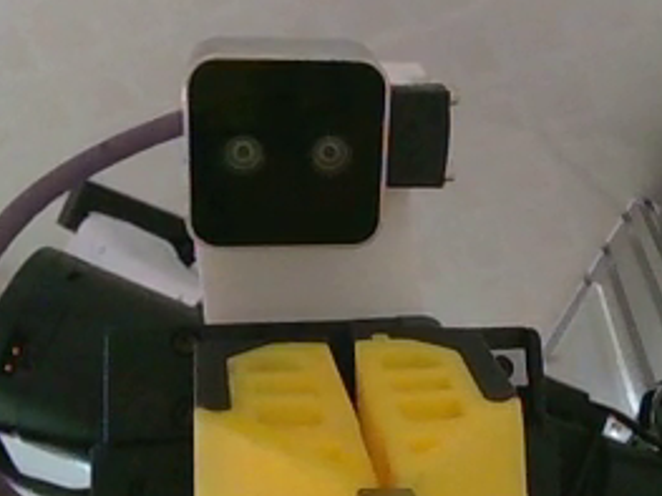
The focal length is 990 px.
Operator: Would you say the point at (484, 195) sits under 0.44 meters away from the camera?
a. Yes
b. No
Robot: b
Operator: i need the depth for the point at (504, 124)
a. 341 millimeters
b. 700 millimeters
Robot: b
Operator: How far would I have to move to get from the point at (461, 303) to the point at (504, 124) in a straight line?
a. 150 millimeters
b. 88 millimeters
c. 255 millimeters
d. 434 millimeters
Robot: a
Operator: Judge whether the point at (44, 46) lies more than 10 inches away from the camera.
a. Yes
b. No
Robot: a
